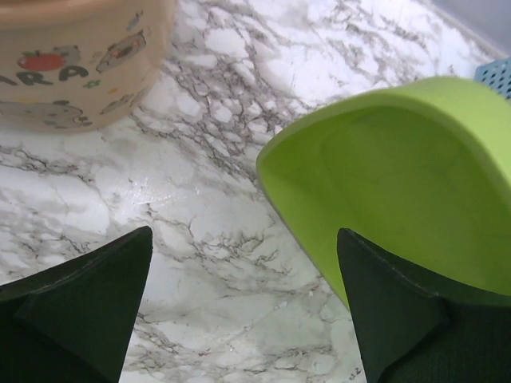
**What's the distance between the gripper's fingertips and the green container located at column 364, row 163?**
24.5 centimeters

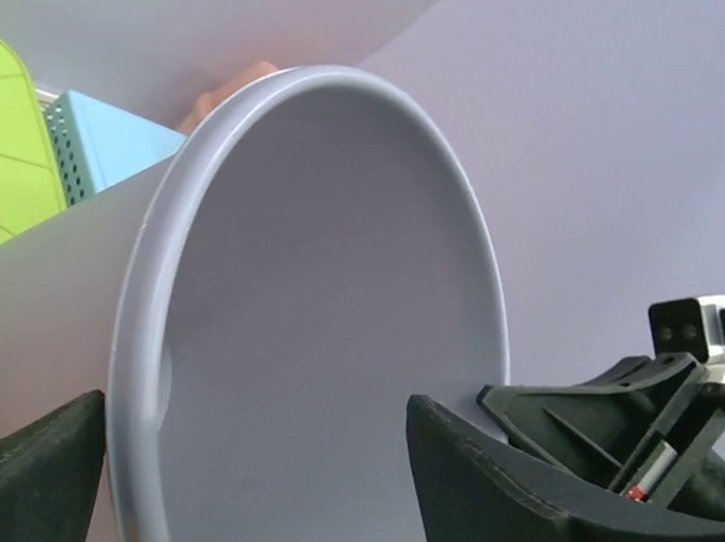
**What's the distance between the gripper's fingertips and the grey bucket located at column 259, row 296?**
17.2 centimeters

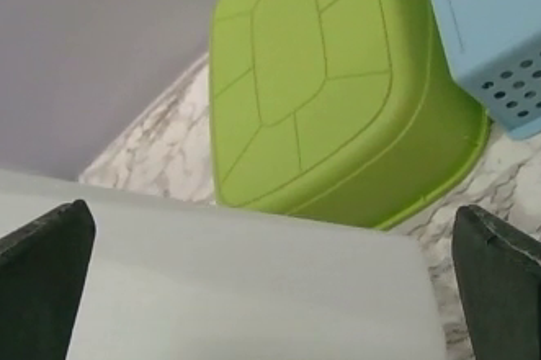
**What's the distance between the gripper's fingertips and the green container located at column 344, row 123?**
35.3 centimeters

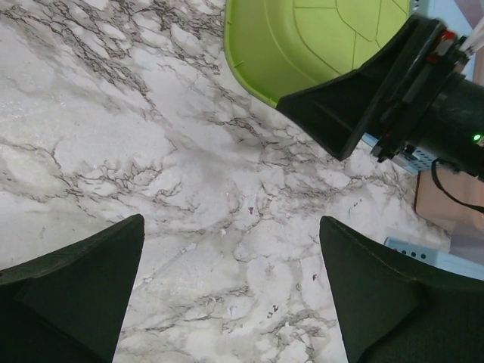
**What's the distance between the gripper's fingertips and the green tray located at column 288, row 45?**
23.3 centimeters

